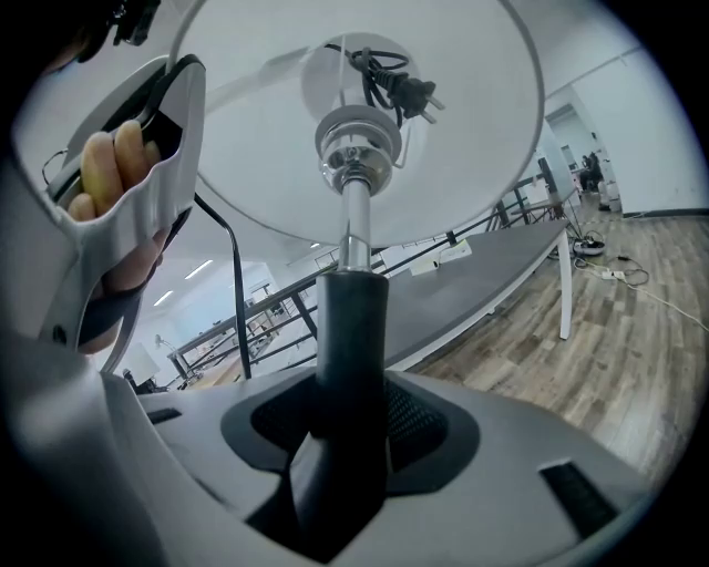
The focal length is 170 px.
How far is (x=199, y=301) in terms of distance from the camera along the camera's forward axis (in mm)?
4196

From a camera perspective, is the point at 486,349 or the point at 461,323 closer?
the point at 461,323

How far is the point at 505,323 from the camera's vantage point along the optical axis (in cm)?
112.2

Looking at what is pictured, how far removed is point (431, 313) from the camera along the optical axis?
0.480 meters

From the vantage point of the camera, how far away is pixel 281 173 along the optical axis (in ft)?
0.379

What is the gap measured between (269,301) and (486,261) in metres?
1.358

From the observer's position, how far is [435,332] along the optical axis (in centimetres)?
38.8

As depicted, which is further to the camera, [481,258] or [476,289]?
[481,258]

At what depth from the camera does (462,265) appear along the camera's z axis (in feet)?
2.373

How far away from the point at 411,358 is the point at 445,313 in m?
0.165

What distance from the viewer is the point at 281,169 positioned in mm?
114

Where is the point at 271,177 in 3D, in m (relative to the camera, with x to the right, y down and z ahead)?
(-0.069, -0.086, 0.116)

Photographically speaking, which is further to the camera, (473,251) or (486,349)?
(486,349)

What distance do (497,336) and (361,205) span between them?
1.574 metres

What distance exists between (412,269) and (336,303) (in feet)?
3.019

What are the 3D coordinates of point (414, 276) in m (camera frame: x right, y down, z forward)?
(0.334, -0.033, 0.912)

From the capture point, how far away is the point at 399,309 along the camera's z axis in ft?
2.033
